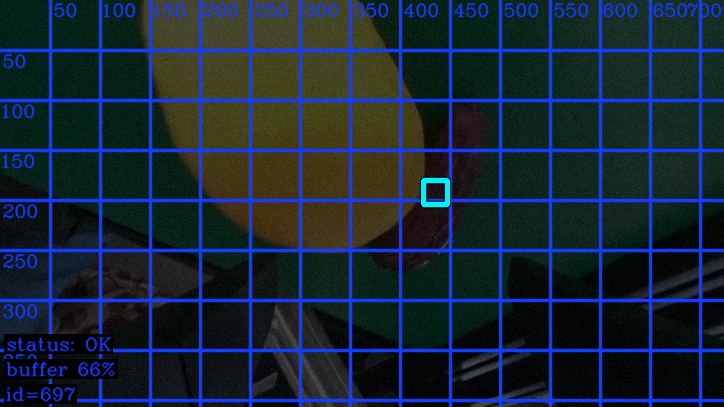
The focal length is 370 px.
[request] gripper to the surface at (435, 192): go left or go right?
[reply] right
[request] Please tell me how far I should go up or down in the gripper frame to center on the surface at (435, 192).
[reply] up: 0.9 inches
